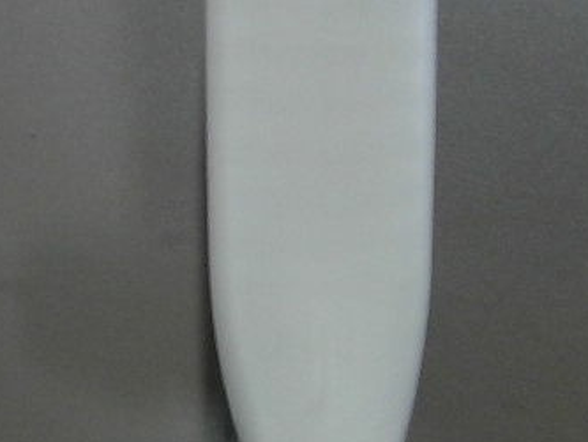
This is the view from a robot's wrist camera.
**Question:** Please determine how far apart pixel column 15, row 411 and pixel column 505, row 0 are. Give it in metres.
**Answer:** approx. 0.17 m

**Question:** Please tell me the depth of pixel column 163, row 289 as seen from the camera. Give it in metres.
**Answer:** approx. 0.22 m

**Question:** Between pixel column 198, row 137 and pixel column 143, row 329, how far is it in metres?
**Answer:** approx. 0.05 m

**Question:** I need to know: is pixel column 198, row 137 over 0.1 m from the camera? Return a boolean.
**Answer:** true

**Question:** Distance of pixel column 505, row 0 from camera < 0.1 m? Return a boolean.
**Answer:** false

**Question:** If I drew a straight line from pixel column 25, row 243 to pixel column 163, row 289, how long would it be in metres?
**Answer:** approx. 0.04 m

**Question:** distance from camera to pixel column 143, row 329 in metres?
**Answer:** approx. 0.22 m

